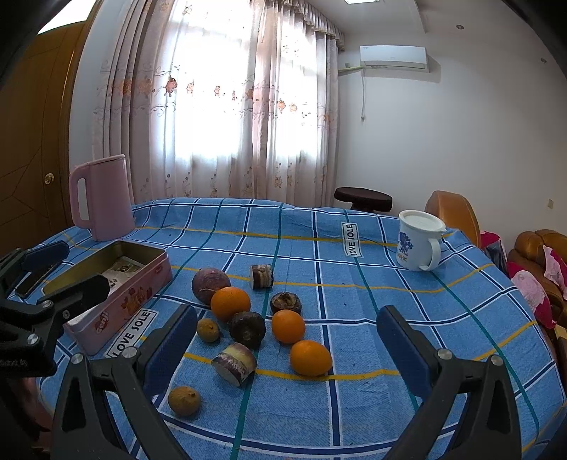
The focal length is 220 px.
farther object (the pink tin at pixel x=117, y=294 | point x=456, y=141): Point x=456, y=141
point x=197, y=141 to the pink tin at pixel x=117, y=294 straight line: 1255 millimeters
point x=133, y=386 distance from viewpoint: 45 millimeters
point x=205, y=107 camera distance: 1100 millimeters
